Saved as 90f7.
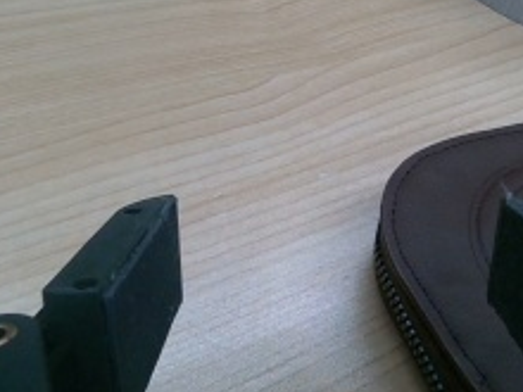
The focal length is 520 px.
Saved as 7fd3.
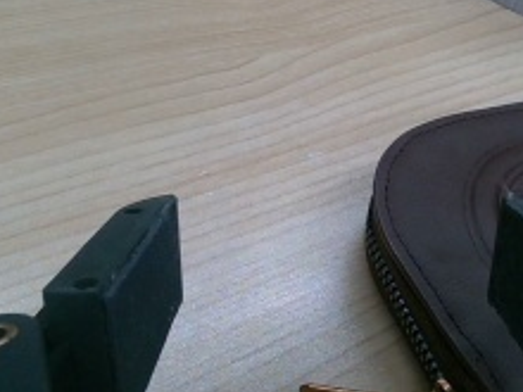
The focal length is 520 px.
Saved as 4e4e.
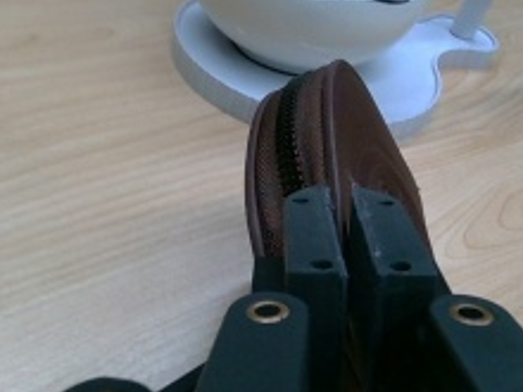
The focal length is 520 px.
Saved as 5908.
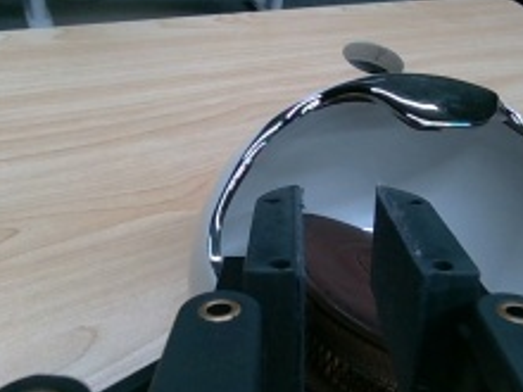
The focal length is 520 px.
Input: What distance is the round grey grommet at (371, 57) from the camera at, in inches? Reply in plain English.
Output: Looks like 16 inches.
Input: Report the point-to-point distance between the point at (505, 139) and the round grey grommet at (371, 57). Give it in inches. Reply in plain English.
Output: About 9 inches apart.
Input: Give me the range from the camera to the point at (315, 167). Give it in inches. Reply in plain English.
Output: I'd estimate 8 inches.
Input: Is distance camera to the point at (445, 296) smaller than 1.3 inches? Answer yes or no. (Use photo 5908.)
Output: no
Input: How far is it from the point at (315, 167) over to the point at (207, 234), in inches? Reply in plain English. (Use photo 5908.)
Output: My estimate is 4 inches.
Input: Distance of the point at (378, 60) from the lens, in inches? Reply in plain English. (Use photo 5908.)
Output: 16 inches, roughly.
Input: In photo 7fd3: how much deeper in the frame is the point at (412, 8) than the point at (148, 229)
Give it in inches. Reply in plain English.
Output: About 6 inches further away.
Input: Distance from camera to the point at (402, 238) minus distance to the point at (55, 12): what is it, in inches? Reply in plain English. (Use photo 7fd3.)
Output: About -4 inches.
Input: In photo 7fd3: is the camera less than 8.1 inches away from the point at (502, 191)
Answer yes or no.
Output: yes
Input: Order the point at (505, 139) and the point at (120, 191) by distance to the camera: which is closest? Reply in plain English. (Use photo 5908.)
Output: That's the point at (505, 139).
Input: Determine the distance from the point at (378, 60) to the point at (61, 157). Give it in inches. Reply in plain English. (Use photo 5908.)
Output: 10 inches
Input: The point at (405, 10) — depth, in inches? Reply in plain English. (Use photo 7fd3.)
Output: Close to 9 inches.
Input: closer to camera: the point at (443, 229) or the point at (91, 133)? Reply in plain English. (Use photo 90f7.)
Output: The point at (443, 229) is the nearer one.
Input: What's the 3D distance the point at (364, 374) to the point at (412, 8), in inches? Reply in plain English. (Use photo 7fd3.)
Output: Approximately 7 inches.
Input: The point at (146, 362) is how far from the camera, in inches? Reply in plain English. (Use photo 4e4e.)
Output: 6 inches.
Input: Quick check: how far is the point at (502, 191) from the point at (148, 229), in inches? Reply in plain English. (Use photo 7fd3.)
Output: approx 4 inches
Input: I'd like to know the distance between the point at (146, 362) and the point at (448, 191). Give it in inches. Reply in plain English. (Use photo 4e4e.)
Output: I'd say 7 inches.
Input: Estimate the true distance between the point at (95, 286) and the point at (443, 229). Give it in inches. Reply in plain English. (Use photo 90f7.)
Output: Straight line: 4 inches.
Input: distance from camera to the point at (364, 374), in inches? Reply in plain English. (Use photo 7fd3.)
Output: Roughly 5 inches from the viewpoint.
